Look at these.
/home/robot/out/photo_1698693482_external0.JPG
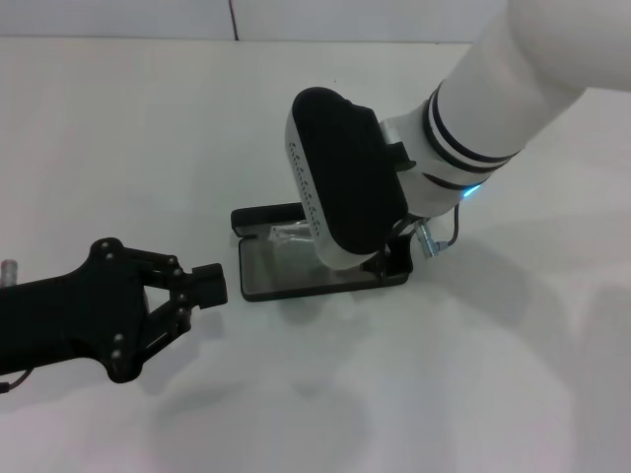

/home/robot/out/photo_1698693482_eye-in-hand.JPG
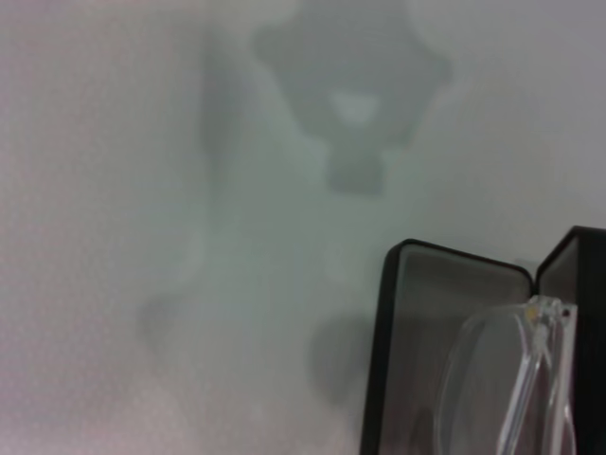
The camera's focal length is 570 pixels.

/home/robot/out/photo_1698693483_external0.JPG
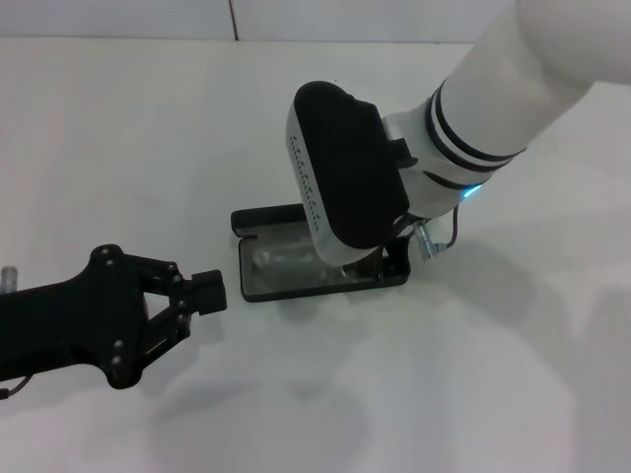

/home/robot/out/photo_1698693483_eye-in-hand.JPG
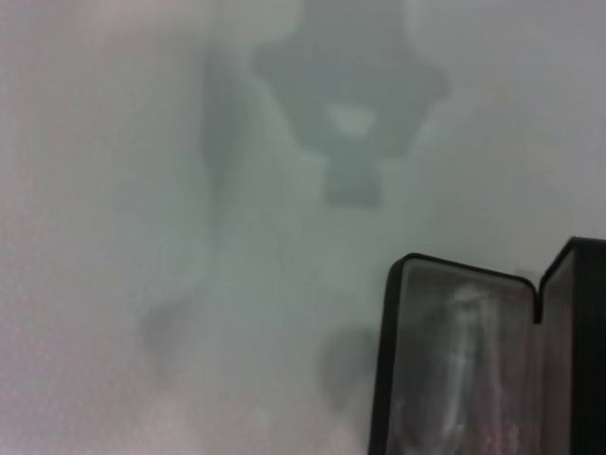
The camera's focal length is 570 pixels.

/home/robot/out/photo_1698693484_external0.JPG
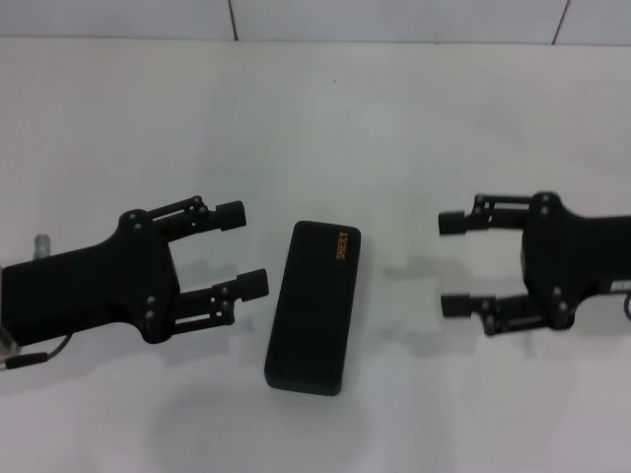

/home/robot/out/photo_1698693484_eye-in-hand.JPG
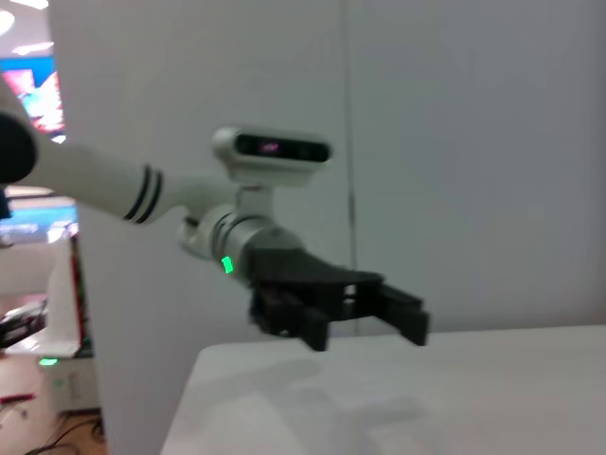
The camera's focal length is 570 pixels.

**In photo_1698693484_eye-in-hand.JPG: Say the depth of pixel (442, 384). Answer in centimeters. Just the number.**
64.2

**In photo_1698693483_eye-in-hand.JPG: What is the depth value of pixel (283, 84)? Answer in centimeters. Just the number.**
26.8

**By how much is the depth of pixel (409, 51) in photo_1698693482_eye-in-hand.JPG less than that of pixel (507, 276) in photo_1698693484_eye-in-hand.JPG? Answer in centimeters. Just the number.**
52.9

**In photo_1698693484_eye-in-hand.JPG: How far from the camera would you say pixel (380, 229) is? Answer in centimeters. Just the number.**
79.8

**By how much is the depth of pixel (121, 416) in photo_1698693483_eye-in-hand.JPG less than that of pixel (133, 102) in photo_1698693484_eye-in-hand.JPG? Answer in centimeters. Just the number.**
54.8

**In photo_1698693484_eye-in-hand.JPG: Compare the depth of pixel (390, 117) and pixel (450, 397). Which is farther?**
pixel (390, 117)

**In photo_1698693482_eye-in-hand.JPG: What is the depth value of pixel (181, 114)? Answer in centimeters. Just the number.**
24.3

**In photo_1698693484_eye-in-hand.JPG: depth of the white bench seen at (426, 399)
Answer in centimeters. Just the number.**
60.9

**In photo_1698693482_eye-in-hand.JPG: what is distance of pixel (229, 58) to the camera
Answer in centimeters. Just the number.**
25.6

